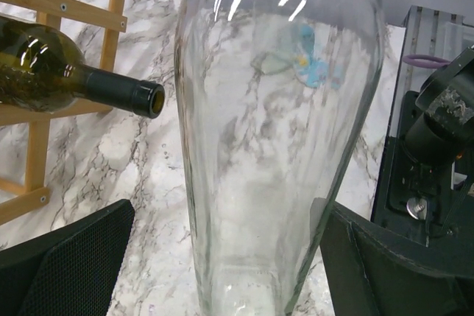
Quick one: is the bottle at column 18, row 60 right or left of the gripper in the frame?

Left

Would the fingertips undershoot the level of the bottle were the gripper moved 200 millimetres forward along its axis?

No

